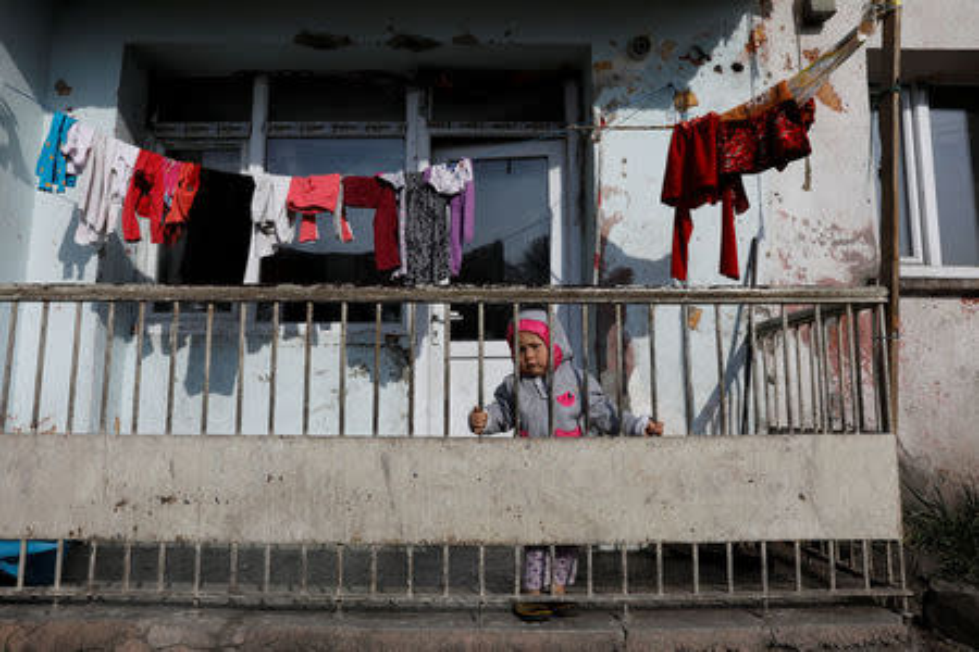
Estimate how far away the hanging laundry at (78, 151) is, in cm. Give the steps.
Edges: (85, 121), (68, 174)
Real size ~ 37.8 cm
Size in the image = sqrt((85 - 68)**2 + (174 - 121)**2) = 56 px
Focal length ~ 640 px
Depth = focal length * real size / size in the image = 640 * 37.8 / 56 = 432.0 cm
